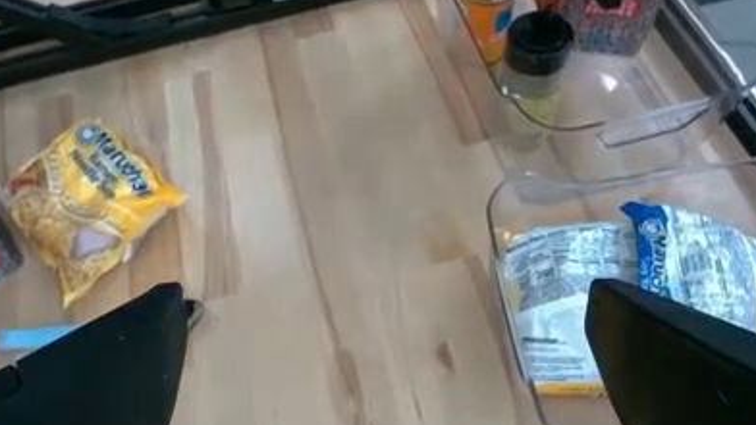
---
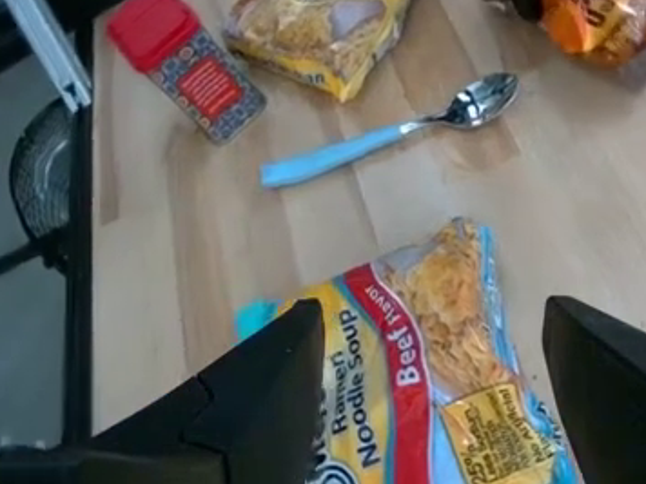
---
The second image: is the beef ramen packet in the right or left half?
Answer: Right.
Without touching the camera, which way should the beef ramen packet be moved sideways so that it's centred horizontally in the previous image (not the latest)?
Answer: Right.
